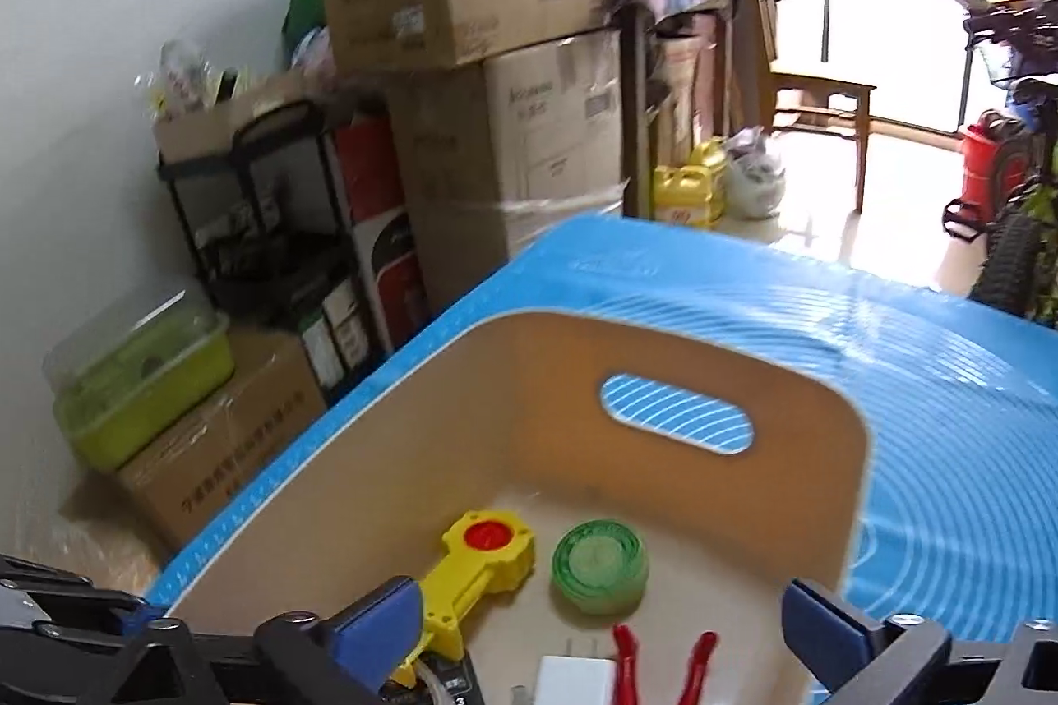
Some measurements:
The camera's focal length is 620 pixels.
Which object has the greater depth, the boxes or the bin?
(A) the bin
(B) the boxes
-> B
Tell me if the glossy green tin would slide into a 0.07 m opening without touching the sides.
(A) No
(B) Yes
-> B
